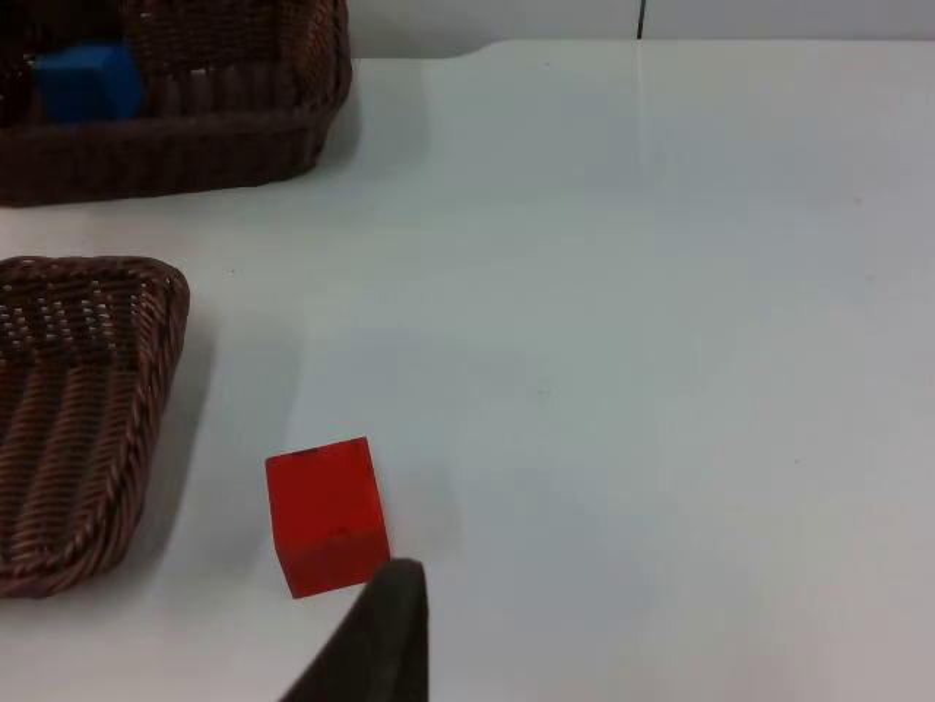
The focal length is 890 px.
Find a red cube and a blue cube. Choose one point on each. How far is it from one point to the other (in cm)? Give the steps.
Red cube: pixel (329, 530), depth ≈ 38.7 cm
Blue cube: pixel (89, 81), depth ≈ 60.5 cm
Gap across the image ≈ 32.9 cm
Depth gap = 60.5 - 38.7 = 21.8 cm
Total distance = √(gap across the image² + depth gap²) = √(32.9² + 21.8²) = 39.5 cm
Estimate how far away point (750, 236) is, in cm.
57.0
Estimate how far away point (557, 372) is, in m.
0.503
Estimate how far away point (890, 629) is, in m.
0.399
